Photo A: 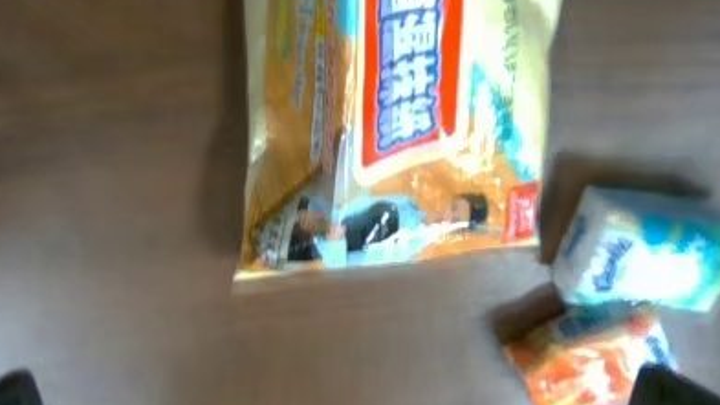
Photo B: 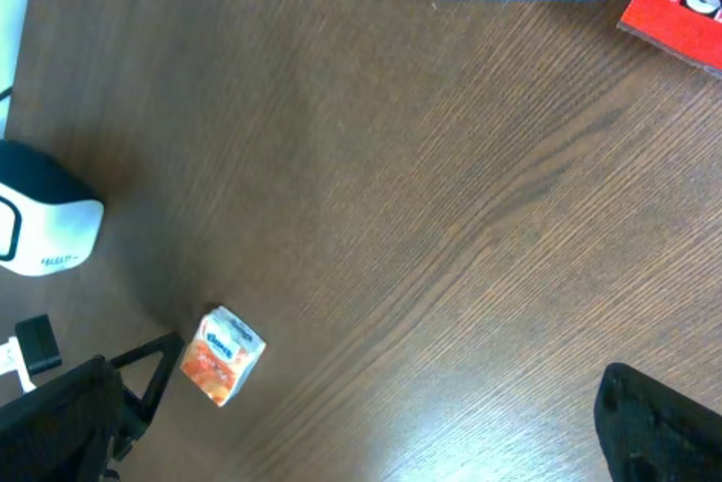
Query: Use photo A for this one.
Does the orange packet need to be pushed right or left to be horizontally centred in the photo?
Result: left
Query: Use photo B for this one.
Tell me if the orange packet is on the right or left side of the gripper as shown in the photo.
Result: left
